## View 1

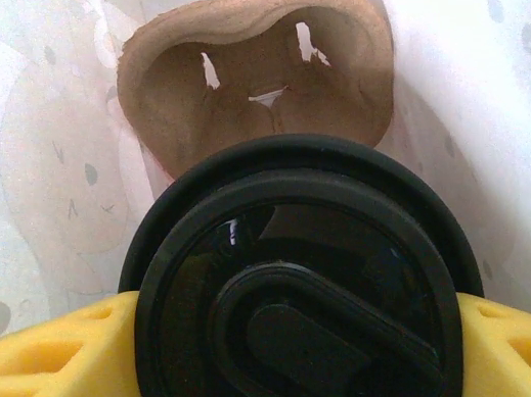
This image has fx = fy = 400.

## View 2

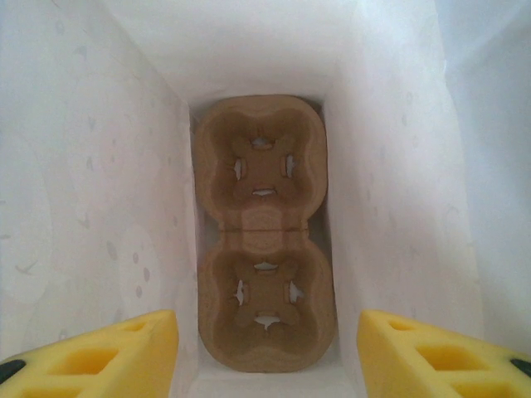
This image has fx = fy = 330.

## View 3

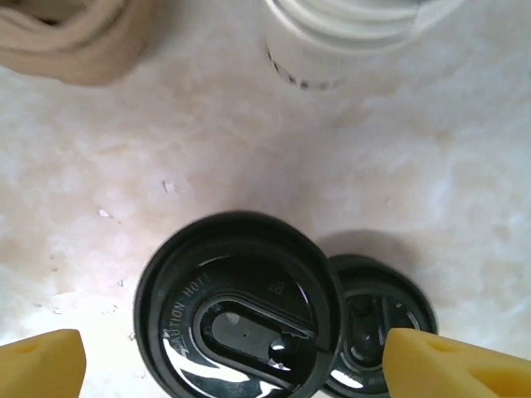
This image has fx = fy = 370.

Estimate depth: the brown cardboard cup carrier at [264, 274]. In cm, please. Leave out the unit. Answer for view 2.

29.2

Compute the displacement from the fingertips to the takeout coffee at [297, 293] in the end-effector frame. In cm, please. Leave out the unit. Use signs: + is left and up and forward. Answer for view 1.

0.0, 1.5, -0.8

